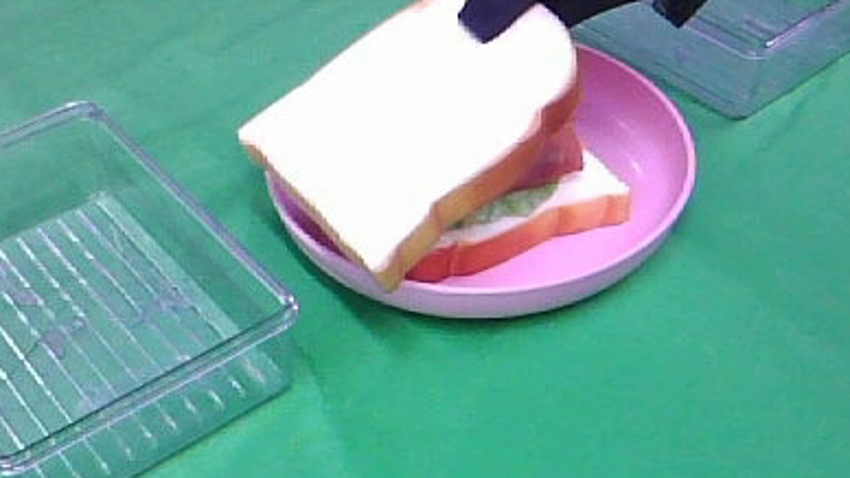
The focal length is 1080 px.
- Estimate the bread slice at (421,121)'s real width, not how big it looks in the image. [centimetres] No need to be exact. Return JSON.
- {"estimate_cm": 9}
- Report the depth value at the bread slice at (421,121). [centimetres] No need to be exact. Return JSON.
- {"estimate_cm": 47}
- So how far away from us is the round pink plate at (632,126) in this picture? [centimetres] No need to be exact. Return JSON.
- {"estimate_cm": 57}
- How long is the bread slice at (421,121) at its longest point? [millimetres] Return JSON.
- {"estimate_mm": 133}
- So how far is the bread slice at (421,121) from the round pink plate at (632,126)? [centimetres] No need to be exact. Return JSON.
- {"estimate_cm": 15}
